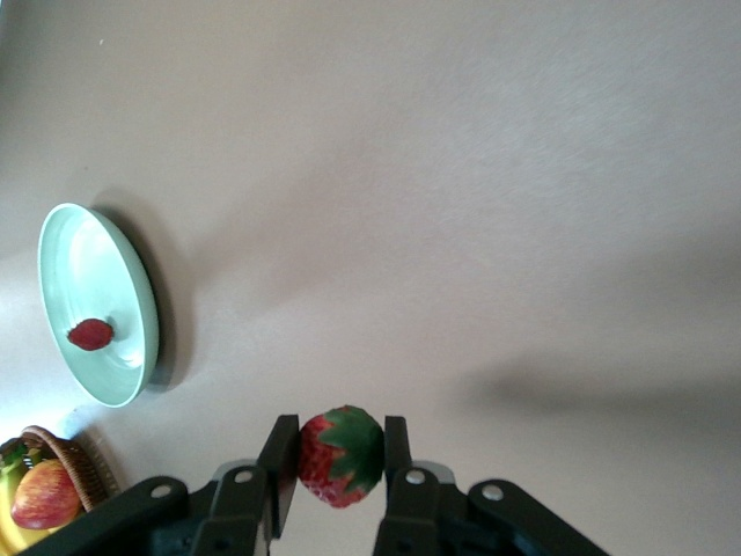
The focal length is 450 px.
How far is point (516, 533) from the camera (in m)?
0.095
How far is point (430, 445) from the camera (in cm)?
26.1
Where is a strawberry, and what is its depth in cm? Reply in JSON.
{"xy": [339, 455], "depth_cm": 13.6}
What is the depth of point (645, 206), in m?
0.180
